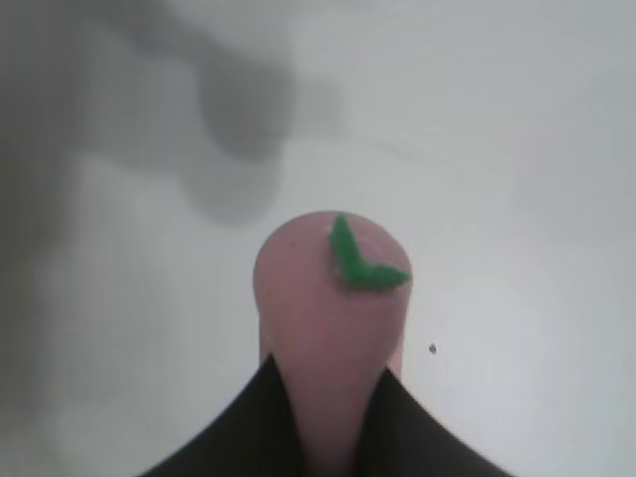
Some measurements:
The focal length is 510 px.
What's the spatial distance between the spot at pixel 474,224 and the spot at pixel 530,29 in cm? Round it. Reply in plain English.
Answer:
I get 10 cm.
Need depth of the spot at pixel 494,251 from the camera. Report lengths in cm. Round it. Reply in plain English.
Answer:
Looks like 26 cm.
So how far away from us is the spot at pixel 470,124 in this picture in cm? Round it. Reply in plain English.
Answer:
Depth: 25 cm.
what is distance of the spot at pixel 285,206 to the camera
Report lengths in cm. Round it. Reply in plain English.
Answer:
Maybe 26 cm.
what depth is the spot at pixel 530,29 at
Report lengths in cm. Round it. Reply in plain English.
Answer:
The spot at pixel 530,29 sits about 25 cm away.
